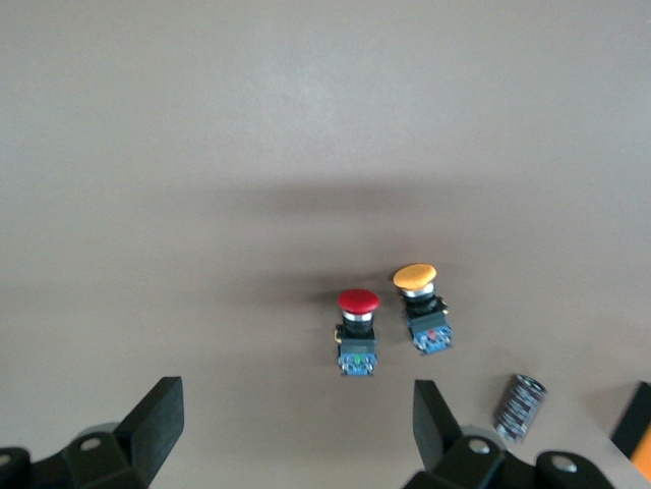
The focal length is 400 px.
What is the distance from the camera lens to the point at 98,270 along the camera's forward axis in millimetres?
381

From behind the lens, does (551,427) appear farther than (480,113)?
Yes

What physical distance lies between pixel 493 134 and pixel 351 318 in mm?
206

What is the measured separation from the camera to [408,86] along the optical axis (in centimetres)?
33.6

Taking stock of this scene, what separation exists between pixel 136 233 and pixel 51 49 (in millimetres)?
170

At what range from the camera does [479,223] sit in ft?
1.195

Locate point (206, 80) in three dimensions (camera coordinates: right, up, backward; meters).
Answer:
(-0.104, 0.142, -0.337)

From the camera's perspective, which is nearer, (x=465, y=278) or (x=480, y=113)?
(x=480, y=113)

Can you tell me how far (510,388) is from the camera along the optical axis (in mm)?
399

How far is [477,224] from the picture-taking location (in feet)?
1.196

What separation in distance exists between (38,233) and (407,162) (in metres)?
0.354

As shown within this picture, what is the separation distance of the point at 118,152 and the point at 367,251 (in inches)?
9.62

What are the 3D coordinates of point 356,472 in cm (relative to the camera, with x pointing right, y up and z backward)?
(3.2, -25.1, -43.5)

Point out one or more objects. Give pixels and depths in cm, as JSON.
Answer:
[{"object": "red button", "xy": [358, 332], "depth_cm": 36.8}, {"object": "yellow button", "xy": [422, 306], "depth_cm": 35.8}, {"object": "small dark cylinder", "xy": [519, 404], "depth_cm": 38.7}]

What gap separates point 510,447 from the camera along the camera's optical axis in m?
0.425

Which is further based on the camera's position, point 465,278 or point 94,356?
point 94,356

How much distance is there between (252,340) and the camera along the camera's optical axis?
39.7cm

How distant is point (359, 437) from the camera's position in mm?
424
